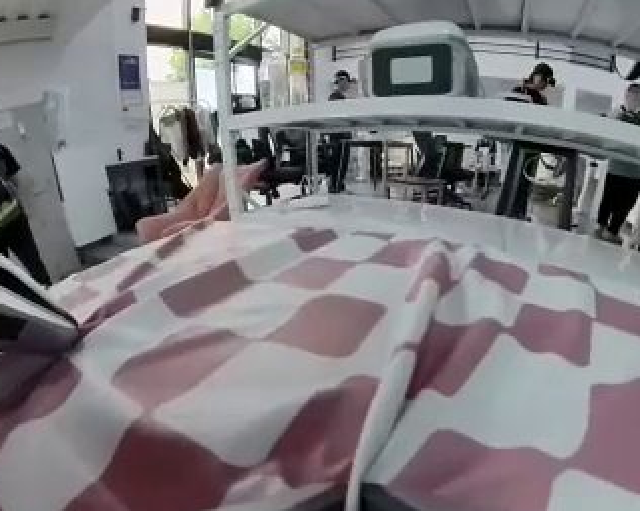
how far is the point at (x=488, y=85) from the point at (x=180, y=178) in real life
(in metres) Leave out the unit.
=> 6.50
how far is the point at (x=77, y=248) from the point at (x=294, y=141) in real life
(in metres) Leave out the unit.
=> 2.89
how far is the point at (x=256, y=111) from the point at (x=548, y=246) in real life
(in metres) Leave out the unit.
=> 1.09
